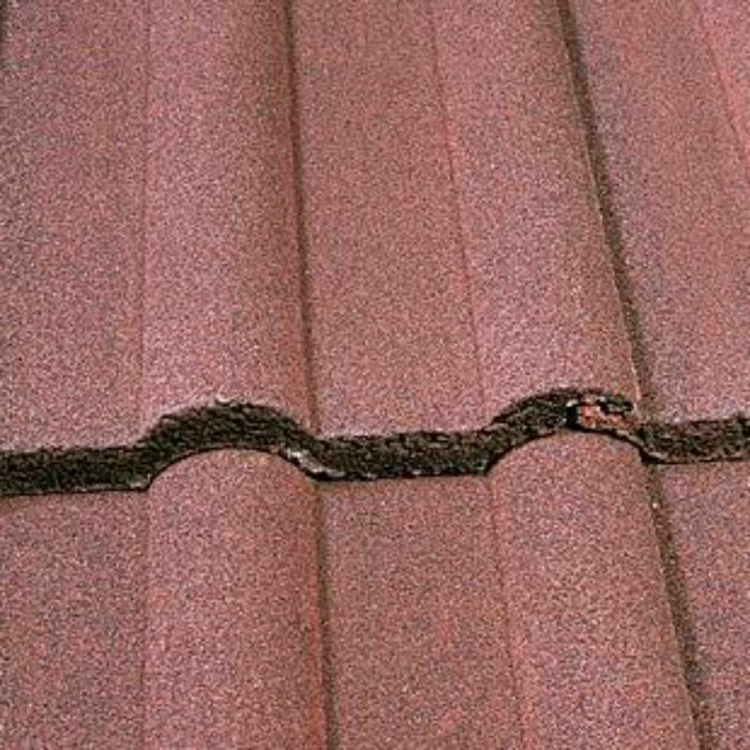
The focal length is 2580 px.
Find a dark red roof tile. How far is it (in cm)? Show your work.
Pixel: (586, 600)
Edge pixels: (554, 439), (616, 746)
Apparent span = √((616 − 554)² + (746 − 439)²) = 313 px
Physical span ≈ 12.9 cm
Distance = focal length × physical span ÷ apparent span = 2580 × 12.9 ÷ 313 = 106.3 cm
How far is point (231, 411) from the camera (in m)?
1.095
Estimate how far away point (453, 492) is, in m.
1.118
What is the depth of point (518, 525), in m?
1.088
